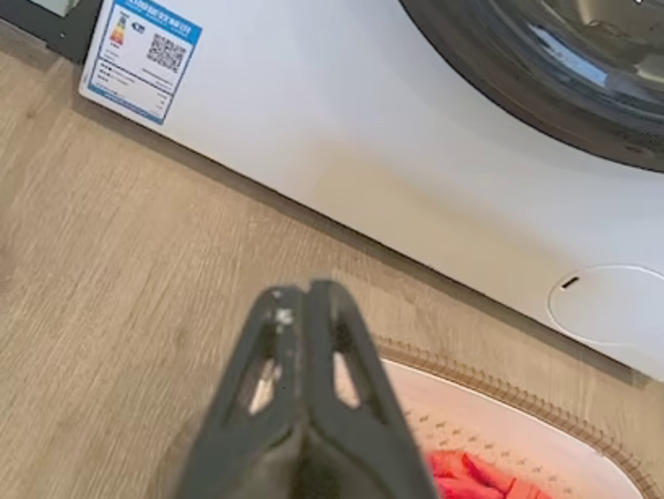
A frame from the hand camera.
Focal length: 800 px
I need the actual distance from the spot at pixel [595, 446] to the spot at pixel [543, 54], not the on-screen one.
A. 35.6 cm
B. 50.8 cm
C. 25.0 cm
C

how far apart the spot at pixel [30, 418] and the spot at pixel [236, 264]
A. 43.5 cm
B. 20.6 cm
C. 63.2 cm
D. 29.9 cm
B

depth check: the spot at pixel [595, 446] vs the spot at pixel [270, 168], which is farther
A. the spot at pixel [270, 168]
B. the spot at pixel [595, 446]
A

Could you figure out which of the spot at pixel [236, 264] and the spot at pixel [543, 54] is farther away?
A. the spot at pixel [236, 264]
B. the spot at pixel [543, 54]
A

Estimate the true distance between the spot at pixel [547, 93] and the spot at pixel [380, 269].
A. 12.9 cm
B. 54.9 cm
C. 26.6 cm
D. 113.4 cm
C

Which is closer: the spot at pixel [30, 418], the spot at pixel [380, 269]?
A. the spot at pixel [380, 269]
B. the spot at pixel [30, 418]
B

